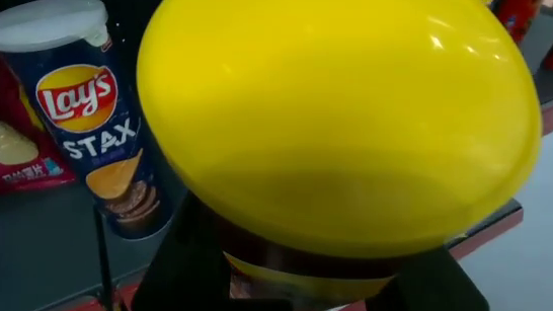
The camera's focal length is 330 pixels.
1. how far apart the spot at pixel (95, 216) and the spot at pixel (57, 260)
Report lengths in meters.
~0.051 meters
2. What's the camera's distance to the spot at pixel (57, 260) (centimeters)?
~29.1 centimeters
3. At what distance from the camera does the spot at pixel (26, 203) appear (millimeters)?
~328 millimeters
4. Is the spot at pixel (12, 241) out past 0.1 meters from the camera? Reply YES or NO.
YES
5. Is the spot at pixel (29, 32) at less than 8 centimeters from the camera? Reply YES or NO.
NO
